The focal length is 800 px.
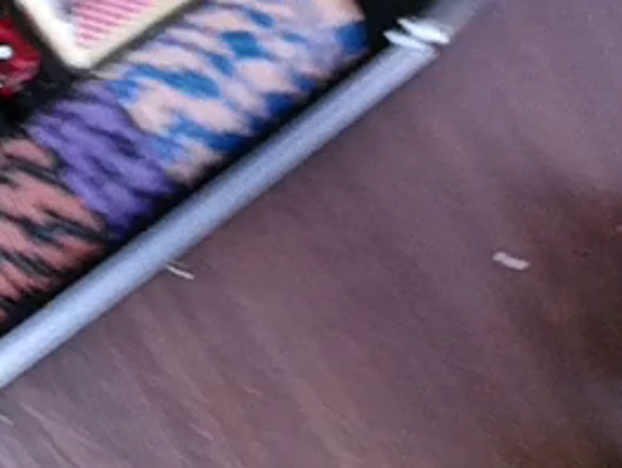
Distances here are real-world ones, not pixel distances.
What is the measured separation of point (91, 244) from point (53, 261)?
1.1 centimetres

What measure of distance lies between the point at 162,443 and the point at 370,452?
66 millimetres

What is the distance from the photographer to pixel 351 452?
252 mm

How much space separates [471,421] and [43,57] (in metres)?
0.181

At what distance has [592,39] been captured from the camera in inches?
11.60

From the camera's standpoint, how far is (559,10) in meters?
0.293

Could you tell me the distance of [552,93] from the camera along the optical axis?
0.286 meters

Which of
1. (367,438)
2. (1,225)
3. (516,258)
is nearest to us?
(1,225)

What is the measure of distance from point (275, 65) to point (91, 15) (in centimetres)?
5.8

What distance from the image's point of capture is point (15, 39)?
223 mm

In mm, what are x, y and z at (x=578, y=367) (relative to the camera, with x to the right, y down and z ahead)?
(95, 48, 275)

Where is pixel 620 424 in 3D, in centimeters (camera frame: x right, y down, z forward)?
(11.4, 7.1, 27.6)

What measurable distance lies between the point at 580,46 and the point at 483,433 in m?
0.148

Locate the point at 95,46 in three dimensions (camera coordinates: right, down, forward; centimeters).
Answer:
(-6.2, -5.4, 22.2)

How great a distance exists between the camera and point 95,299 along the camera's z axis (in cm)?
20.8

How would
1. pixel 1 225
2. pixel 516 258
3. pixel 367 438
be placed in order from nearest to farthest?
pixel 1 225 → pixel 367 438 → pixel 516 258

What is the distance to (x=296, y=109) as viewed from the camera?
22.8 cm

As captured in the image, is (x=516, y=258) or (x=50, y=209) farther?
(x=516, y=258)

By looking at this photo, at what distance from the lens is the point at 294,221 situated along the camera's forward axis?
257 millimetres

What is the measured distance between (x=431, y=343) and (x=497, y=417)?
0.036m

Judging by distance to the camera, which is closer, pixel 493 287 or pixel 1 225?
pixel 1 225

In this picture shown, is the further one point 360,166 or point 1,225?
point 360,166

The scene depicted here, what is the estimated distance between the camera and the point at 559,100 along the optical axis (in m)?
0.287
